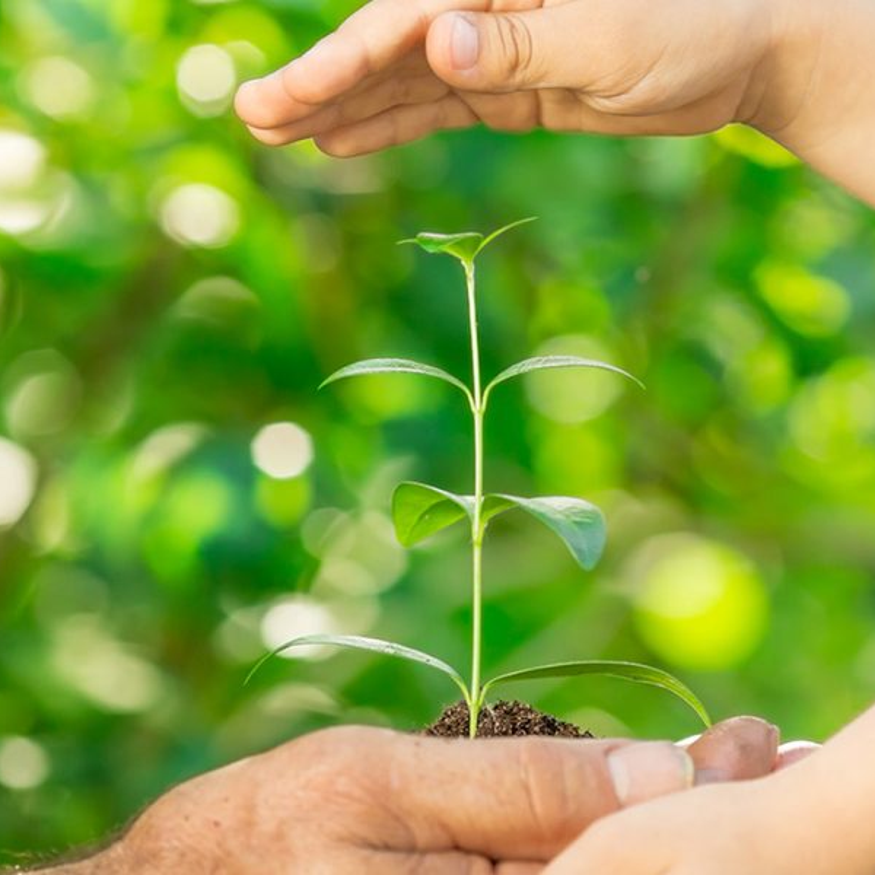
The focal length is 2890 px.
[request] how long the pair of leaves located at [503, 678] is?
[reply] Roughly 4 inches.
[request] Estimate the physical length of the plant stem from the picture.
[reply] Roughly 4 inches.
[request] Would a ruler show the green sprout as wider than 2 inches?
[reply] Yes.
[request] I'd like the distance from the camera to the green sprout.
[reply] Roughly 27 inches.
